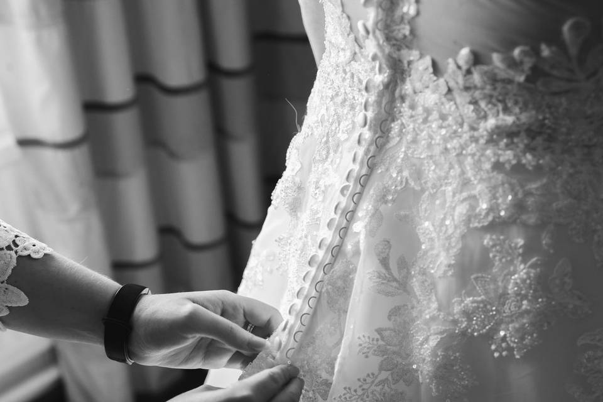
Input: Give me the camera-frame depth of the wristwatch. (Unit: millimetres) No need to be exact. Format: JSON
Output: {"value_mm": 796}
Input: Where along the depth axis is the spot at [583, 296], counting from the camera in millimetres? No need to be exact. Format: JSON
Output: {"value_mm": 693}
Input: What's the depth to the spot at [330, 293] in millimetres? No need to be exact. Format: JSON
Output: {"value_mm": 756}
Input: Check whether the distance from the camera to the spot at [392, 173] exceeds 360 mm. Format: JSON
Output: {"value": true}
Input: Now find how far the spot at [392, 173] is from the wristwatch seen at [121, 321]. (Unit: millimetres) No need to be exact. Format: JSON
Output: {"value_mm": 233}
